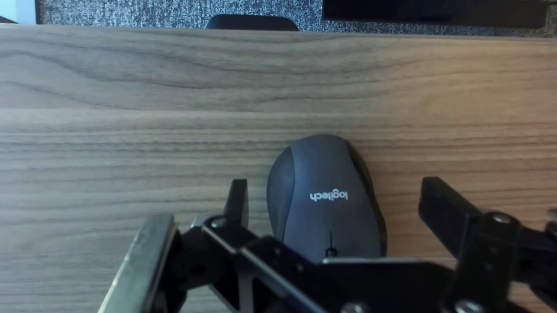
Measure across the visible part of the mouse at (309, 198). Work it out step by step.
Physical span ≈ 6.3 cm
Opposite edges: (267, 202), (373, 194)
Span in the image = √((373 − 267)² + (202 − 194)²) = 106 px
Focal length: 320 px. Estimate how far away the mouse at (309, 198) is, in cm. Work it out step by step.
Depth = focal length × physical span ÷ span in the image = 320 × 6.3 ÷ 106 = 19.0 cm
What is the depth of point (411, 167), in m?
0.211
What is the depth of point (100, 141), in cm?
20.3
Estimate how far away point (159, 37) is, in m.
0.199
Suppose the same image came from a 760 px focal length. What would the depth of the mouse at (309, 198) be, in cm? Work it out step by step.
Depth = focal length × physical span ÷ span in the image = 760 × 6.3 ÷ 106 = 45.2 cm
